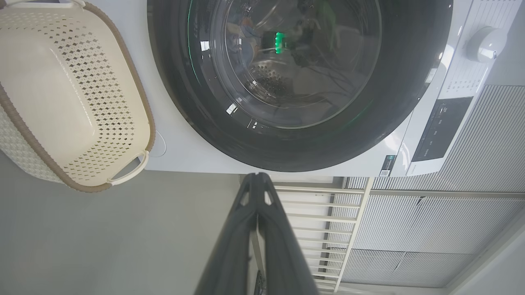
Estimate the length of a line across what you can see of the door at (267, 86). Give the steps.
Physical size: about 44.2 cm
Edges: (165, 86), (427, 86)
Size in pixels = 427 - 165 = 262 px
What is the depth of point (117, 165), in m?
0.39
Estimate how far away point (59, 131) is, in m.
0.39
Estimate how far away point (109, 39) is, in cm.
36.4
